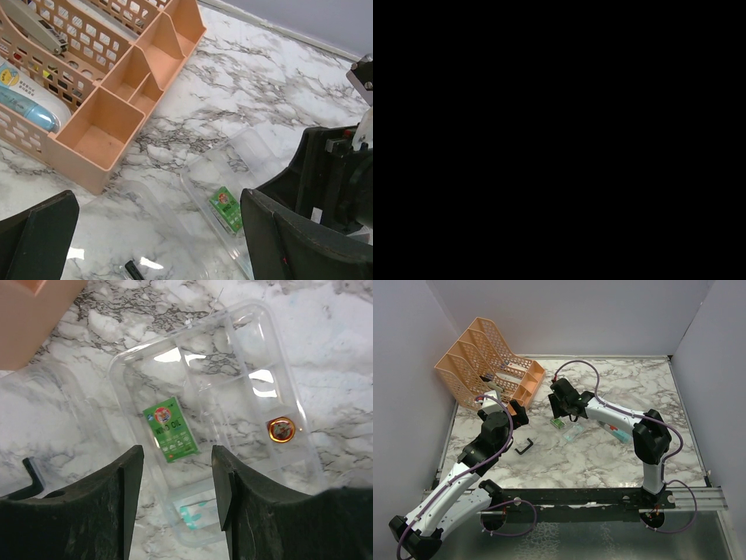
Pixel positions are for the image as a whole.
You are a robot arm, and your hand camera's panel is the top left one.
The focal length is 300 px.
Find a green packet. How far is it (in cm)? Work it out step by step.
Position in the image: (225, 208)
Edge pixels: (216, 191), (240, 229)
Size in the image = sqrt((240 - 216)^2 + (229 - 191)^2) = 45 px
Actual size: about 5.8 cm
Distance = focal length * actual size / size in the image = 300 * 5.8 / 45 = 38.7 cm
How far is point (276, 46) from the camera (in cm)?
60.5
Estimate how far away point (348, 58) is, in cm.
67.8
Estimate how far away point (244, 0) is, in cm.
61.0
